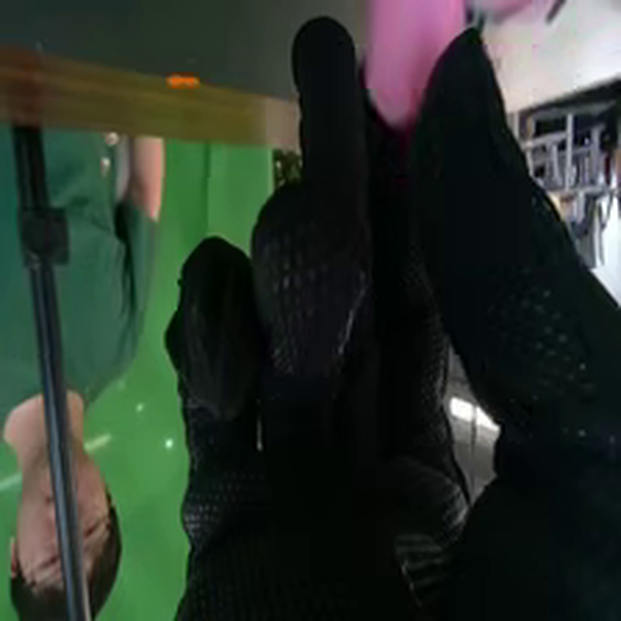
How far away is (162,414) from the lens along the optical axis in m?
1.045

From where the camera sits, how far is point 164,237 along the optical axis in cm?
104.2

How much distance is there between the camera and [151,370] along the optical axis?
1.016 m

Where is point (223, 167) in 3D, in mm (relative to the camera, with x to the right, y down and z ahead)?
(-336, -293, 1158)

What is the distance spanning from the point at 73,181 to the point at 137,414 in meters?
0.489

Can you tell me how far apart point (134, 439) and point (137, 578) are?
0.254 meters

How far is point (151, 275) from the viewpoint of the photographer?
0.874m

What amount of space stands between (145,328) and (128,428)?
181mm

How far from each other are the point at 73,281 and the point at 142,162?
255mm

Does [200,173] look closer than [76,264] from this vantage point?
No

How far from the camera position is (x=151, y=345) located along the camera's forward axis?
1014 millimetres

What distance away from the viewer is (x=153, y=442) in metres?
1.026

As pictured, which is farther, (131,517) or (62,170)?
(131,517)

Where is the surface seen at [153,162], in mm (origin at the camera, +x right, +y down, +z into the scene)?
(-433, -223, 844)

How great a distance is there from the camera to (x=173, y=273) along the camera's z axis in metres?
1.064

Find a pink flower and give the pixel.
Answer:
(406, 48)

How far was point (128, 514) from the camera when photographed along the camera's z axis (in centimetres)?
97.5

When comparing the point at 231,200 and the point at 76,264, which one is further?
the point at 231,200
